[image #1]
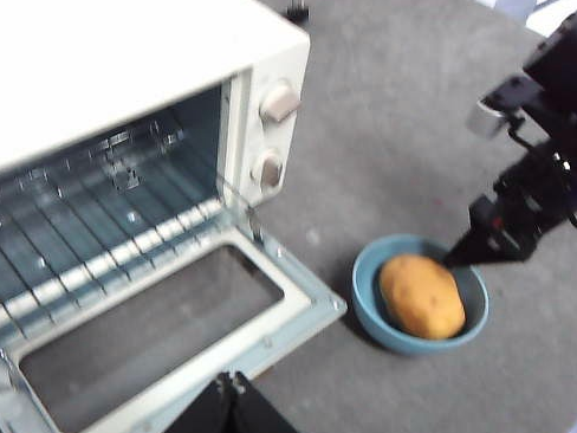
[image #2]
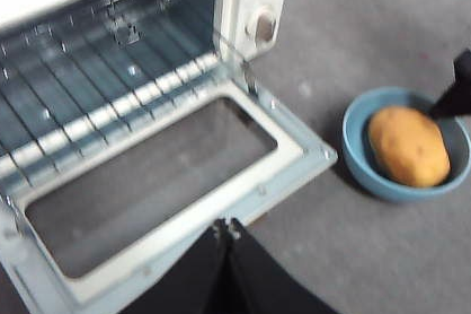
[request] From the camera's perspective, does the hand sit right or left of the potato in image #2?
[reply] Left
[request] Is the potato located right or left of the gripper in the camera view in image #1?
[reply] Right
